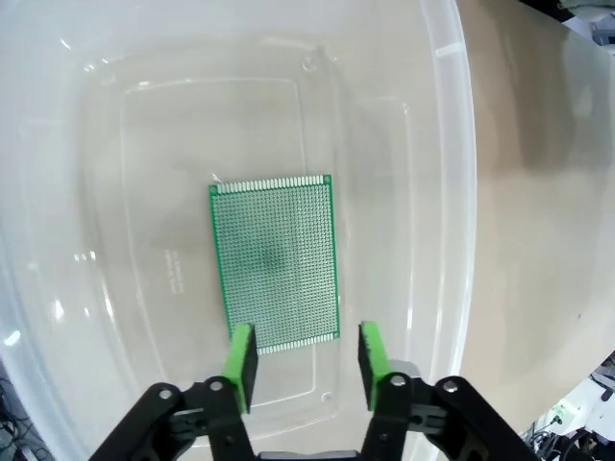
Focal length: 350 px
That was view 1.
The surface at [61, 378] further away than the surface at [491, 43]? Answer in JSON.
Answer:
{"result": false}
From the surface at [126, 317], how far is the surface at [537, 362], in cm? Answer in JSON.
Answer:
{"result_cm": 48.1}
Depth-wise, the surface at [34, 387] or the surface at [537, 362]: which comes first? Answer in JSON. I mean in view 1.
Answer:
{"result": "surface at [34, 387]"}
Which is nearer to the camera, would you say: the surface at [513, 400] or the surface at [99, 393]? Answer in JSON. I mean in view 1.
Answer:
{"result": "surface at [99, 393]"}
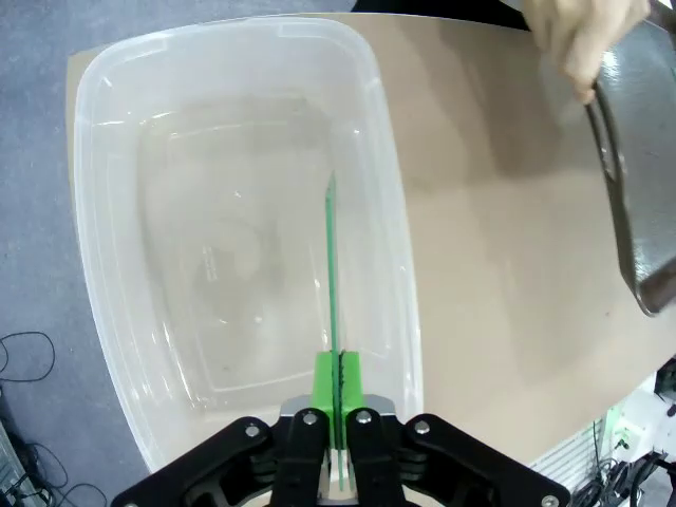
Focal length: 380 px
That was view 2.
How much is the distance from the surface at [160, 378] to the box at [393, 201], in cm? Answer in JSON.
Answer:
{"result_cm": 25.1}
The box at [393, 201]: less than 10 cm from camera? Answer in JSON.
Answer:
{"result": false}
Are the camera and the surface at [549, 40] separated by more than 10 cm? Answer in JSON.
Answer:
{"result": true}
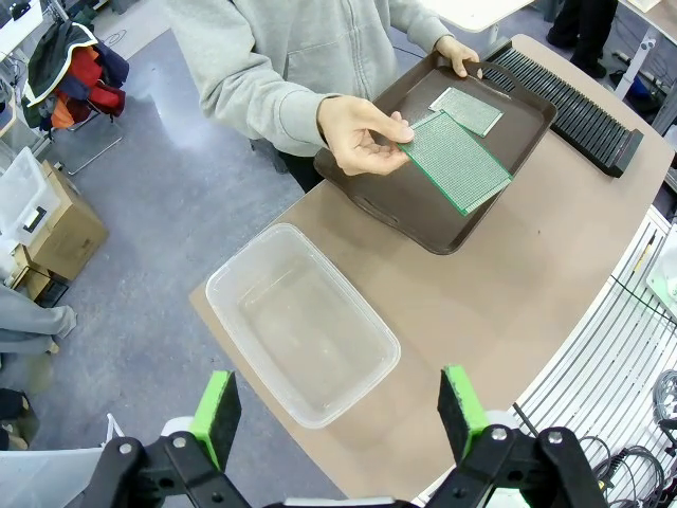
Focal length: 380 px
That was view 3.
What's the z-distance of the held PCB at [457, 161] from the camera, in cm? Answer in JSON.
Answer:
{"result_cm": 42.8}
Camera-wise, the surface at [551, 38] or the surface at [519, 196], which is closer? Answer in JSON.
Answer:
{"result": "surface at [519, 196]"}
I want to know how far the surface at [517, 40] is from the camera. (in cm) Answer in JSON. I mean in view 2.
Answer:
{"result_cm": 38.7}
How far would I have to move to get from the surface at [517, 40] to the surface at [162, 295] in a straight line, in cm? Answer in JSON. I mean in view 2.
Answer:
{"result_cm": 49.0}
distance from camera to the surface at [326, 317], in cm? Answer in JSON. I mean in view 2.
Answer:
{"result_cm": 34.6}
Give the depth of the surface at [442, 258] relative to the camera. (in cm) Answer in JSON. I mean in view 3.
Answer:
{"result_cm": 72.3}
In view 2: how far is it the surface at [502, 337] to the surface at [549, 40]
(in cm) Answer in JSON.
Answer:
{"result_cm": 32.0}
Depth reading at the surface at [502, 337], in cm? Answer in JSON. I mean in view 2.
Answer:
{"result_cm": 40.7}
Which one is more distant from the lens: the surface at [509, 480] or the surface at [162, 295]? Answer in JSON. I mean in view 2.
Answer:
{"result": "surface at [162, 295]"}
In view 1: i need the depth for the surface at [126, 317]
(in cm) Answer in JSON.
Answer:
{"result_cm": 20.2}
